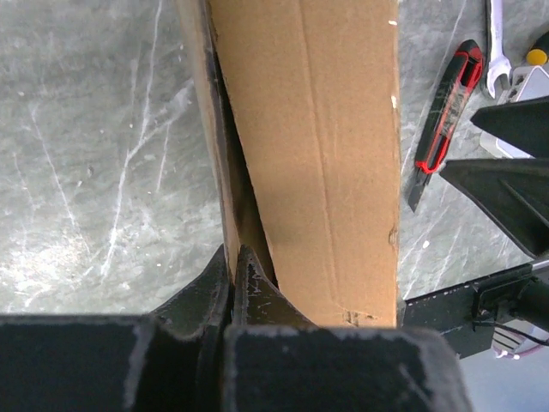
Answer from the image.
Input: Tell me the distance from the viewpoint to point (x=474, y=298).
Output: 53.7 cm.
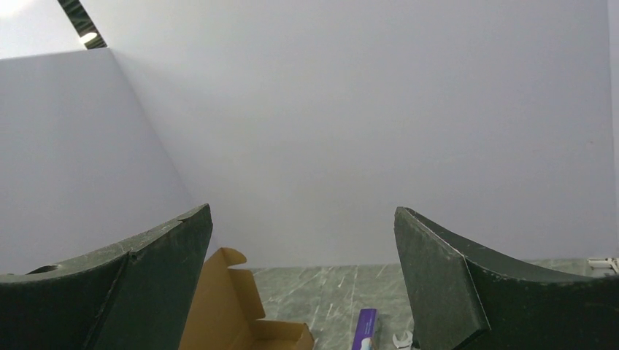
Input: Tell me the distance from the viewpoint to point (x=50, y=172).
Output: 79.2 cm.
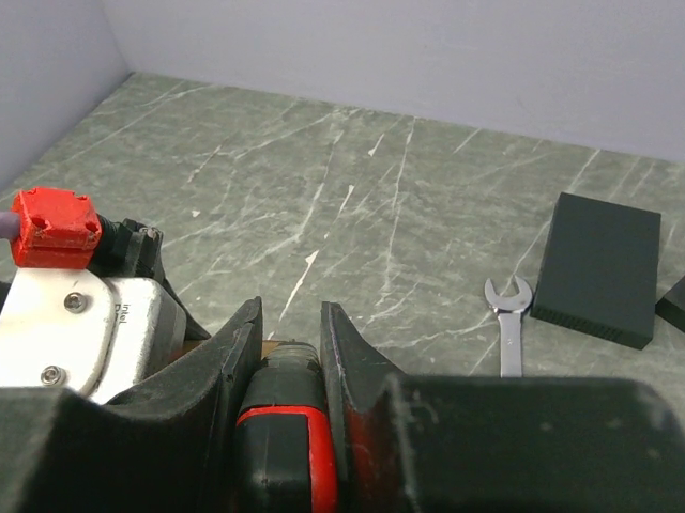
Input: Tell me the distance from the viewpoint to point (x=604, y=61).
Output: 53.7 cm.
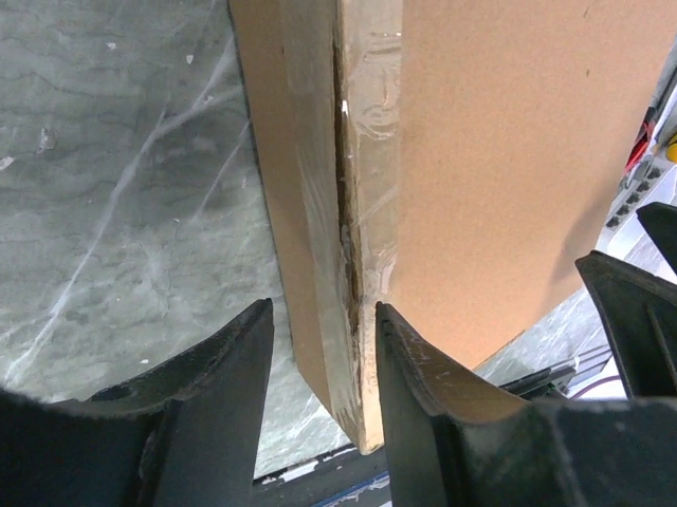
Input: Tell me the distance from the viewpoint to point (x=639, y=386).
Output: 21.9 cm.
